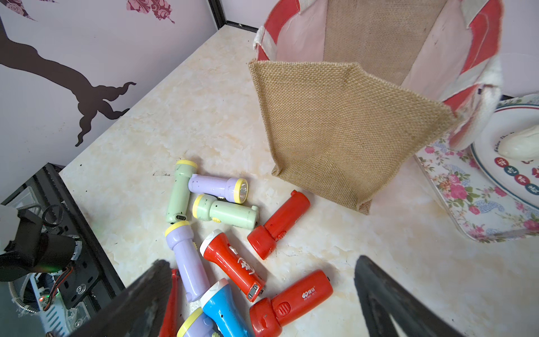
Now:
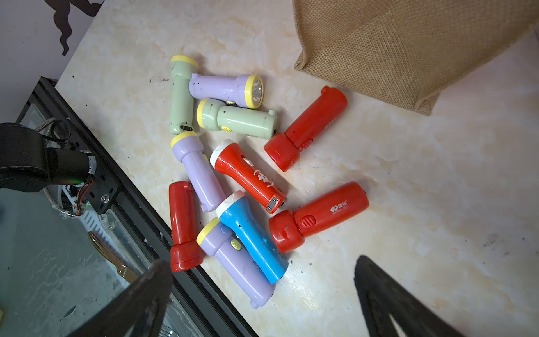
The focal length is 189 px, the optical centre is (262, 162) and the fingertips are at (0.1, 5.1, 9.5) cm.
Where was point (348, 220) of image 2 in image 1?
[318, 307]
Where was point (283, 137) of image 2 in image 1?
[262, 229]
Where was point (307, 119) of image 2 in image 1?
[281, 214]
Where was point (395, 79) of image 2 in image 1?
[340, 189]
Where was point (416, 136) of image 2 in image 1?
[361, 230]
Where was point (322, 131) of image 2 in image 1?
[293, 225]
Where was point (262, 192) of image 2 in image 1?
[244, 279]
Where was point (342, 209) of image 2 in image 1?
[311, 295]
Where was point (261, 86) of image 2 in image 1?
[246, 186]
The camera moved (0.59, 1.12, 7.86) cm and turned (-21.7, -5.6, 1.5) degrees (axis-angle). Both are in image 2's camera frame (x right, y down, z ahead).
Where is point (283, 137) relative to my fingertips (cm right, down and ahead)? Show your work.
In image 1: (262, 229)
Lens distortion: small, but non-square pixels can throw off triangulation
Depth ≈ 25.1 cm
Right of the camera ≈ 2.8 cm
Down from the camera ≈ -3.1 cm
From the fingertips = (right, down, depth) - fingertips = (2.8, -3.1, 25.1) - (0.1, 5.1, 9.5) = (2.7, -8.2, 15.6) cm
Between the fingers? no
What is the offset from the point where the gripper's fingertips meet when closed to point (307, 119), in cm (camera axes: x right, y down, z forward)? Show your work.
In image 1: (281, 214)
Lens distortion: small, but non-square pixels can throw off triangulation
Depth ≈ 24.9 cm
Right of the camera ≈ 5.9 cm
Down from the camera ≈ -5.3 cm
From the fingertips = (right, down, depth) - fingertips = (5.9, -5.3, 24.9) - (0.1, 5.1, 9.5) = (5.8, -10.4, 15.4) cm
Between the fingers? no
